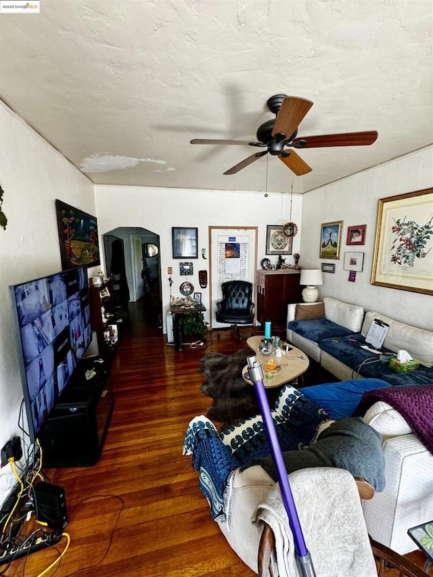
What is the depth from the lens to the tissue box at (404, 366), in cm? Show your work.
Edge pixels: (389, 363), (418, 367)
Actual span across the line of sight ≈ 28.1 cm
Span in the image = √((418 − 389)² + (367 − 363)²) = 29 px
Focal length ≈ 240 px
Depth = focal length × actual span / span in the image = 240 × 28.1 / 29 = 232.6 cm
